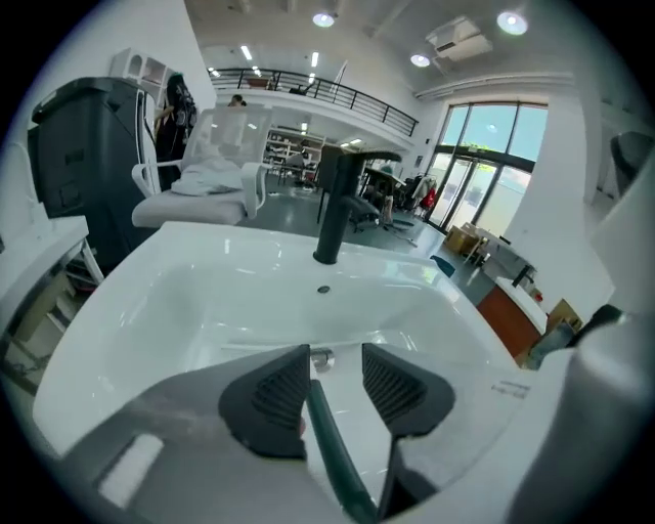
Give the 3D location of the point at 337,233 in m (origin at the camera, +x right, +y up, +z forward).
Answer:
(0.009, 0.055, 0.249)

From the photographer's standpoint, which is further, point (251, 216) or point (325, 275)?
point (251, 216)

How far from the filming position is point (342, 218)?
0.768 feet

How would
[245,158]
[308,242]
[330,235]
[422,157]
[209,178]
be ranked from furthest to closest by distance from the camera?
[422,157]
[245,158]
[209,178]
[308,242]
[330,235]

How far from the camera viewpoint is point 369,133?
4172 mm

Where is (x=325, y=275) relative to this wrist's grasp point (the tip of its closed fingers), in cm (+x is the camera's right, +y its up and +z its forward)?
(-1.7, 3.9, 15.8)

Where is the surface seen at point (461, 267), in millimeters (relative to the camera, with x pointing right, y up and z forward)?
(2140, -4, 2130)

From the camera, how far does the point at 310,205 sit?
228.1 centimetres

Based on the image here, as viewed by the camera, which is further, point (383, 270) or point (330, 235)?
point (383, 270)

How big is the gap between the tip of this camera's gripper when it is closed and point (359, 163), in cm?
21.2

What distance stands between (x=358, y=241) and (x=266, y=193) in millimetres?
1716

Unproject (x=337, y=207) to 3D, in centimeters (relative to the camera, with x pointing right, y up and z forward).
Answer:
(0.9, 9.1, 22.4)

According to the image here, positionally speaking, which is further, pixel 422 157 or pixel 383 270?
pixel 422 157

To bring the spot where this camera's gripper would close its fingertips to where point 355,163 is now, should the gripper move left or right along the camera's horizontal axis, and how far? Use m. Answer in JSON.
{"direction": "right", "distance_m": 0.025}

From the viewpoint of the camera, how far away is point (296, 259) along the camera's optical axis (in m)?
0.265

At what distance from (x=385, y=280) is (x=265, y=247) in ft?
0.784

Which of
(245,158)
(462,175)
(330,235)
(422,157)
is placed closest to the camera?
(330,235)

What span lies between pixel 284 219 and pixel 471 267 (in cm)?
329.4

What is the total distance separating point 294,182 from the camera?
3700 mm

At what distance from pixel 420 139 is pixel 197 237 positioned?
646.3 cm

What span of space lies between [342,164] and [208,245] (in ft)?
0.820

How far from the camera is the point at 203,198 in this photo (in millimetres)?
445

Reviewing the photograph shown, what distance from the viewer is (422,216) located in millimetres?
4332

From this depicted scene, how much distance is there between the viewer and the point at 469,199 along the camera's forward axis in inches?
118.70

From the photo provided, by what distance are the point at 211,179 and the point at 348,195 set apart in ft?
2.040

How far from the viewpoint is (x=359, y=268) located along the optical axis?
0.985ft
